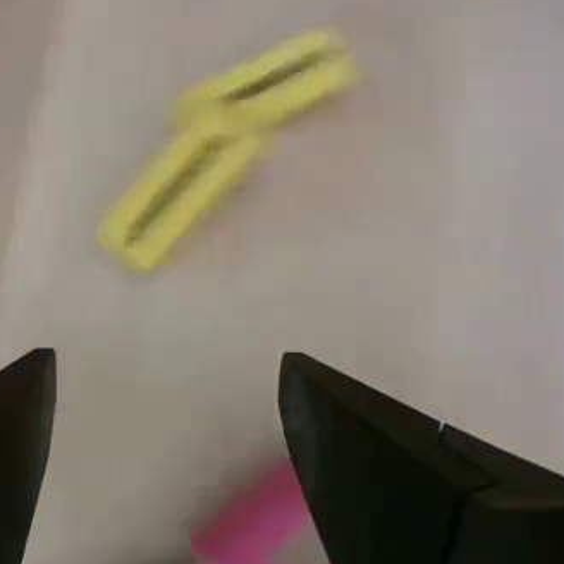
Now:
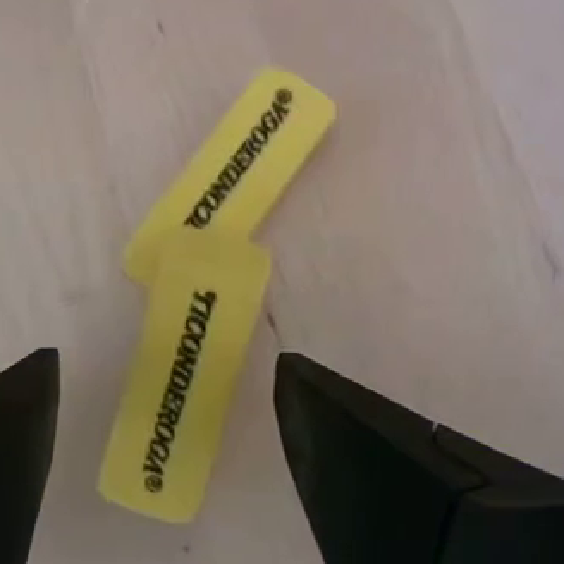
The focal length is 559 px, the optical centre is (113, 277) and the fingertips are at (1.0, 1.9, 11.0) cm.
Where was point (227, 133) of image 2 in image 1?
[261, 64]
